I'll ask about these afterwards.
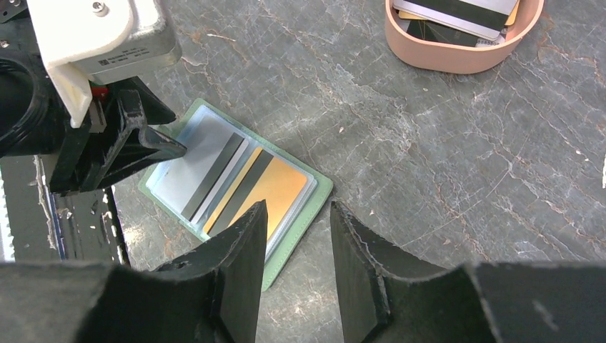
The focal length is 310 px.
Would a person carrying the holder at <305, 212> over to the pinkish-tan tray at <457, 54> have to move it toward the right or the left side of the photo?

Right.

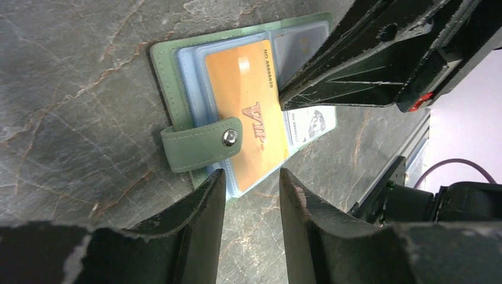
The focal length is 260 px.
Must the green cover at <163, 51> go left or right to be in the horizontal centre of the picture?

Right.

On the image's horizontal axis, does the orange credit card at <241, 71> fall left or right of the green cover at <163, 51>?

Right.

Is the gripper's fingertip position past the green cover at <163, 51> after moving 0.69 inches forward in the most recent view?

No.

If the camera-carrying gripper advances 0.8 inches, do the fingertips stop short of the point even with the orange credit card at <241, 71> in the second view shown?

Yes.

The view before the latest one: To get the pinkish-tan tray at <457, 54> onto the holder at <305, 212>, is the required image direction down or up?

Down.

